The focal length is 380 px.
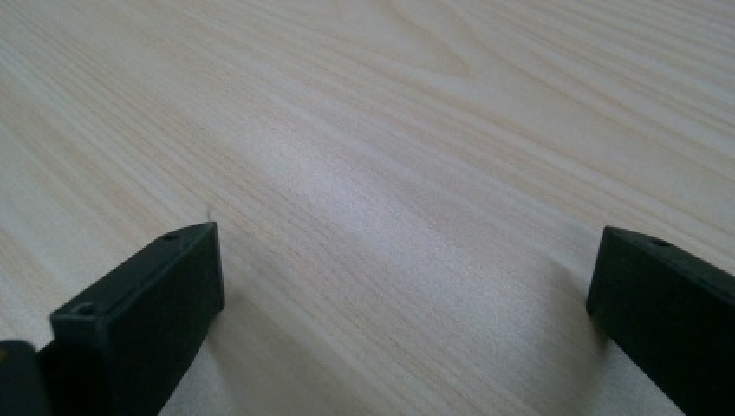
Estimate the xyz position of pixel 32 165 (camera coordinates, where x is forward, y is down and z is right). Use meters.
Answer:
(0.117, -0.013, -0.105)

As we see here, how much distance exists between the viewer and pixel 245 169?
0.381 feet

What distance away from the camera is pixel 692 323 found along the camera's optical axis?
0.199 feet

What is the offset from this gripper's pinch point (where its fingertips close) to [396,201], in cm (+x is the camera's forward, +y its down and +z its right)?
(-0.1, -0.8, 0.0)

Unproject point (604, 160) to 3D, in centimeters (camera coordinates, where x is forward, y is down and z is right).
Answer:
(11.8, -1.5, 7.5)

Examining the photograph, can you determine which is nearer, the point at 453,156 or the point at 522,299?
the point at 522,299

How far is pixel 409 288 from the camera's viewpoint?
9.9 centimetres

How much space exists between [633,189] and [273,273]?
4.28 inches

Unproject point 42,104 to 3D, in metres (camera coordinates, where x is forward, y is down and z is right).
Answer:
(0.128, -0.035, -0.111)

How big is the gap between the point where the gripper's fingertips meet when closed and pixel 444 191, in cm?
1.8

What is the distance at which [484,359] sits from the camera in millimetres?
91

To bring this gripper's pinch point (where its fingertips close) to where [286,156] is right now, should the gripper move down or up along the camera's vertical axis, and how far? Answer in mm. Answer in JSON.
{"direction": "up", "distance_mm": 22}

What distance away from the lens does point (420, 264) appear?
4.03 inches

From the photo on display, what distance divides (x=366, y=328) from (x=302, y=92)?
0.082 metres

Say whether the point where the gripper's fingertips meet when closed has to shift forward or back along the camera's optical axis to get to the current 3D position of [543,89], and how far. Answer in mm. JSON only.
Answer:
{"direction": "forward", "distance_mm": 19}

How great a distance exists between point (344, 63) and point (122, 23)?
0.091 metres

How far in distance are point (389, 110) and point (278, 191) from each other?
0.046m

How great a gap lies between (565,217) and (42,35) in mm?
198

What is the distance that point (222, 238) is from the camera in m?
0.105

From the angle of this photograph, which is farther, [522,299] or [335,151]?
[335,151]

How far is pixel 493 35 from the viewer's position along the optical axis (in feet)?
0.473

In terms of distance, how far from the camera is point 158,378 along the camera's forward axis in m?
0.061

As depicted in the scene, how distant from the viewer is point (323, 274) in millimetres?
101

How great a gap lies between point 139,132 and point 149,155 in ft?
0.035
